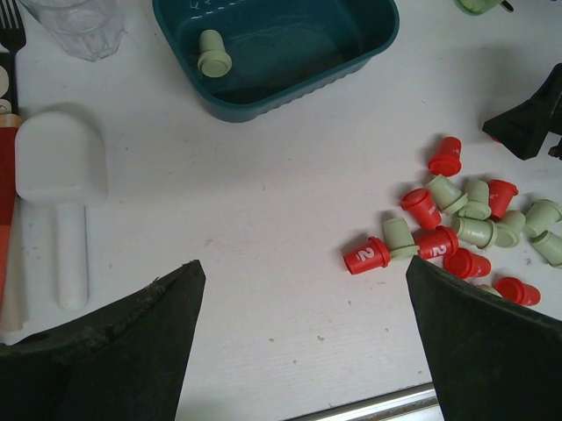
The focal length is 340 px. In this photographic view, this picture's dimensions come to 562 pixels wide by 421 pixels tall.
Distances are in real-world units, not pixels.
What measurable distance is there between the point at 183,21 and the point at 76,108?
0.497 ft

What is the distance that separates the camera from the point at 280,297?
1.216ft

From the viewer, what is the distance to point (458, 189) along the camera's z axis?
402mm

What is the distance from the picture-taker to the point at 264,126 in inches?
15.59

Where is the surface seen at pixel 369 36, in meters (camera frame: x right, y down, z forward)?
(0.108, -0.216, 0.420)

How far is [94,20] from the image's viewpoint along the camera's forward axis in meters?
0.319

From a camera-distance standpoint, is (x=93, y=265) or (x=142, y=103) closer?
(x=93, y=265)

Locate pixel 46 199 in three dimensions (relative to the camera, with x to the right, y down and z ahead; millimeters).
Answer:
(-215, -11, 311)

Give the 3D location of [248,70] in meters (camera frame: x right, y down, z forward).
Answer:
(-0.039, -0.165, 0.399)

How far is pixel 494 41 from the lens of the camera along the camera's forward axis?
0.481m

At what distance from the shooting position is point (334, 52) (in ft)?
1.392

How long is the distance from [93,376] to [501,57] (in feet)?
1.949

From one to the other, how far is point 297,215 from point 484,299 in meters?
0.303

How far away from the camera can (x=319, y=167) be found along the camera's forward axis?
0.401m

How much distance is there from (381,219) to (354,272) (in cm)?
7.7

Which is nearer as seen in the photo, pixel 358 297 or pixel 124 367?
pixel 124 367

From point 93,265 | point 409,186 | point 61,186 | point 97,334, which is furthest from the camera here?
point 409,186

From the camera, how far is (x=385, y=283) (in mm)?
396

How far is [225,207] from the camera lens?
0.374 m

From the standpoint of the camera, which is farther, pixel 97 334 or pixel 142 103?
pixel 142 103

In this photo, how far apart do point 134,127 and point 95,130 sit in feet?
0.130

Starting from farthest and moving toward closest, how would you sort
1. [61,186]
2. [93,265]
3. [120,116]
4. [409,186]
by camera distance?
[409,186] → [120,116] → [93,265] → [61,186]

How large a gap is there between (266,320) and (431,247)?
20.0 cm
